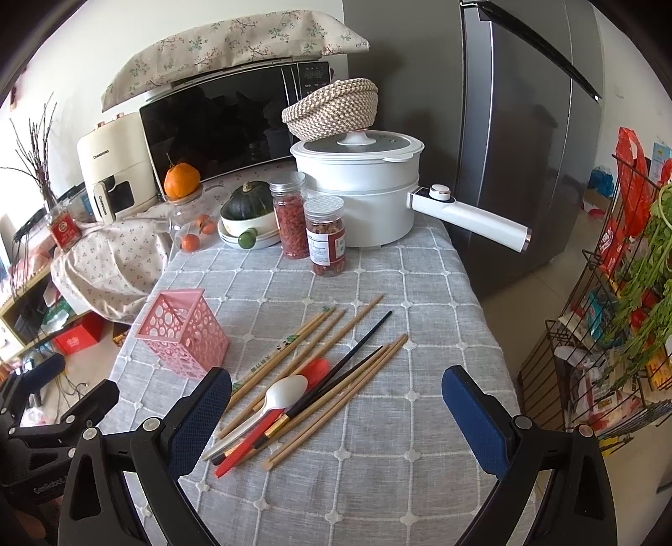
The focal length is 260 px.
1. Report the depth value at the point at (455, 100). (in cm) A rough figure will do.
Approx. 37 centimetres
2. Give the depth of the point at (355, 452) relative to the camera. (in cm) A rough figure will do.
Approx. 23 centimetres
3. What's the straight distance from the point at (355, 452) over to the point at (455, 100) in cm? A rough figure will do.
Approx. 61 centimetres
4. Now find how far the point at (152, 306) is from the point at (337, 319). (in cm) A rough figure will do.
Approx. 25 centimetres
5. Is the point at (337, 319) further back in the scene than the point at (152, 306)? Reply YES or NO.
YES
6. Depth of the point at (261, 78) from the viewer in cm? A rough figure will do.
Approx. 40 centimetres
